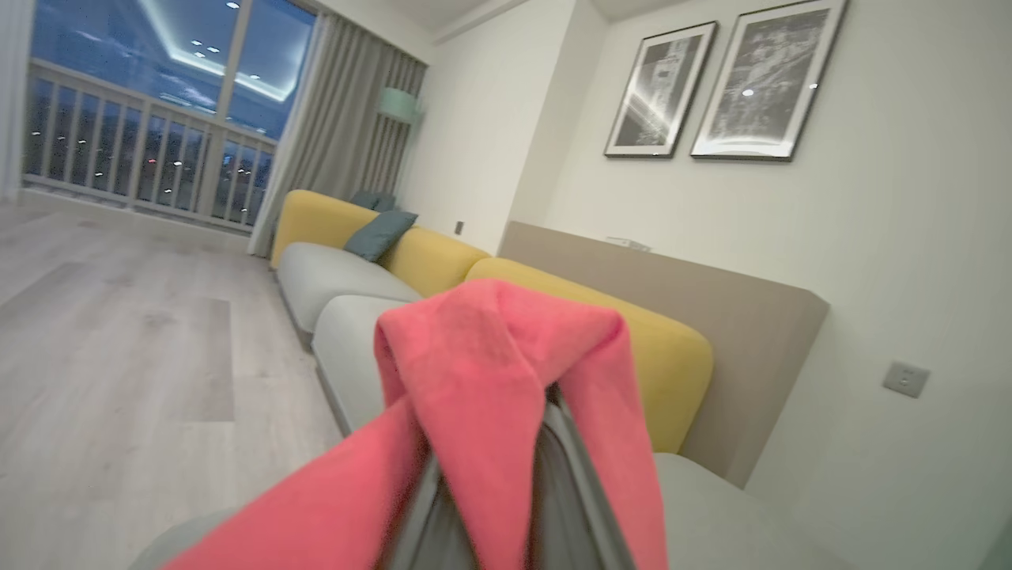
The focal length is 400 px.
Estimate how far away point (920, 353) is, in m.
1.07
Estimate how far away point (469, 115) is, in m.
3.03
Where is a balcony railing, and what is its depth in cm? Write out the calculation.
Pixel: (128, 149)
Opposite edges: (128, 206), (155, 98)
Size in pixels = sqrt((155 - 128)**2 + (206 - 98)**2) = 111 px
Actual size ~ 88.6 cm
Depth = focal length * actual size / size in pixels = 400 * 88.6 / 111 = 319.3 cm
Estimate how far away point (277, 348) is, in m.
1.77
